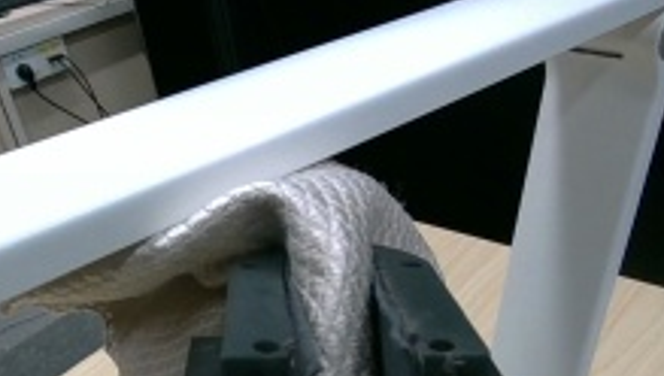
Report the point-to-point distance between the cloth at 328,238 and the bar at 162,180. -> Roughly 1.0 in
What's the range from the camera to the bar at 162,180? -> Roughly 3.5 in
Verify: the cloth at 328,238 has smaller depth from the camera than the point at 316,28. (Y/N) -> Y
I need to know which of the point at 325,28 and the point at 538,268 is farther from the camera. -> The point at 325,28
ok so the point at 244,344 and the point at 43,365, which one is further away from the camera in this shot -> The point at 43,365
Distance between the point at 244,344 and the point at 43,365 please -> Roughly 65.0 in
Report the depth value at the point at 538,250. -> Roughly 10.0 in
